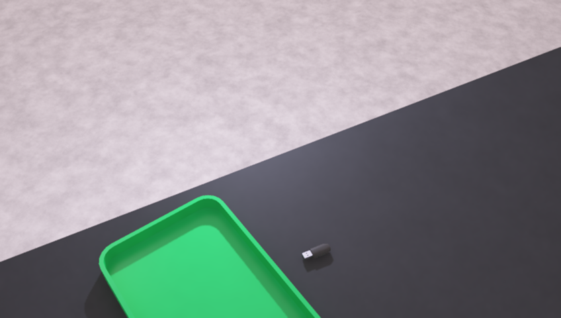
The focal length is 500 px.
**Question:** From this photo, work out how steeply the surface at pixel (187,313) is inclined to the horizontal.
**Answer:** approximately 0 degrees

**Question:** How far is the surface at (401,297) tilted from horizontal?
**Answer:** approximately 0 degrees

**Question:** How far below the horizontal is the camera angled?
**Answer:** approximately 48 degrees

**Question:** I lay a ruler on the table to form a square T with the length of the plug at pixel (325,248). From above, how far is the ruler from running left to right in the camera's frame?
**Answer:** approximately 63 degrees

